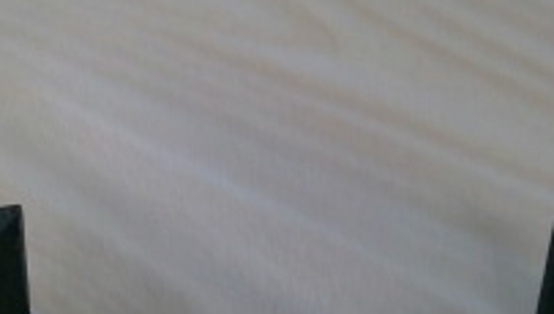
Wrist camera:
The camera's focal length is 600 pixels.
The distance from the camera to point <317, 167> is 13.2 cm.
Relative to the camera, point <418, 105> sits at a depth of 14.3 cm.
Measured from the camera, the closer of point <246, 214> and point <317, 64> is point <246, 214>.
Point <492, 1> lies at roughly 16.3 cm from the camera.
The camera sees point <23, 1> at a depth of 15.8 cm.
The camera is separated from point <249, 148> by 13.4 cm.
